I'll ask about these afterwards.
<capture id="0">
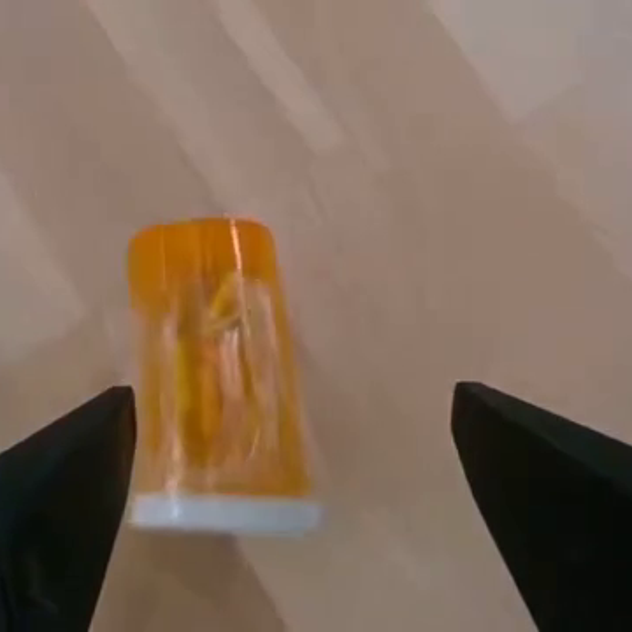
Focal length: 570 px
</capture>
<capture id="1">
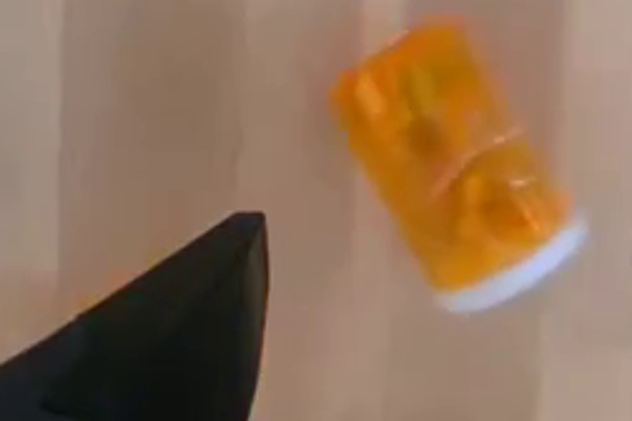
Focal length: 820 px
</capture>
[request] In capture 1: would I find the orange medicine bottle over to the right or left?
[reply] right
